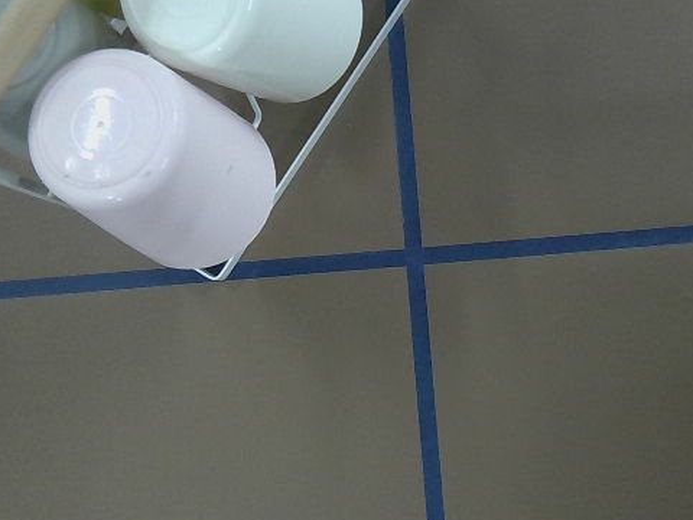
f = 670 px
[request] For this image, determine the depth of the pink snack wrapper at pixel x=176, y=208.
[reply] The camera can't see the pink snack wrapper from here.
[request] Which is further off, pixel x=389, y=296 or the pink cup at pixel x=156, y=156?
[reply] Farther: pixel x=389, y=296
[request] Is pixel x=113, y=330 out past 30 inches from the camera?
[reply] No.
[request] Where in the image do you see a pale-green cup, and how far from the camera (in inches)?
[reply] x=244, y=5, 9.2 inches
